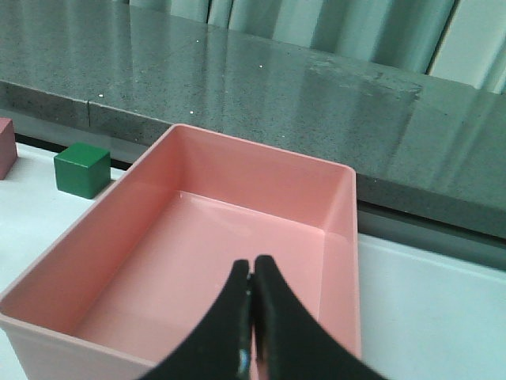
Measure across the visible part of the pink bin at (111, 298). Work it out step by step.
Actual span ≈ 26.7 cm
Edge pixels: (42, 255), (356, 245)
Apparent span = sqrt((356 - 42)^2 + (255 - 245)^2) = 314 px
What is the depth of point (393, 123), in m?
0.679
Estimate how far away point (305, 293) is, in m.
0.435
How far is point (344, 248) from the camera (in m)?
0.400
